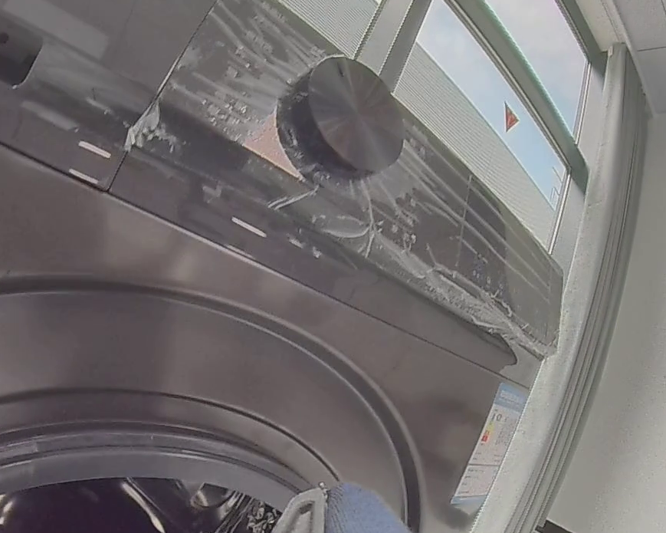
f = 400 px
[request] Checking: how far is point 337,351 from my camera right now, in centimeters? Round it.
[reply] The camera is 21 cm from point 337,351.
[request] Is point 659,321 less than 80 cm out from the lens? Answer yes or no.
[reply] No.
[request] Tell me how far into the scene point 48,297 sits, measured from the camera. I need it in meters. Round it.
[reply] The depth is 0.13 m.
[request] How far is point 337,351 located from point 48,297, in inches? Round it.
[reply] About 5 in apart.
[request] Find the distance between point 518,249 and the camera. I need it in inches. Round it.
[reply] That's 12 in.
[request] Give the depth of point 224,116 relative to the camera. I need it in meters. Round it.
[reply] Depth: 0.15 m.
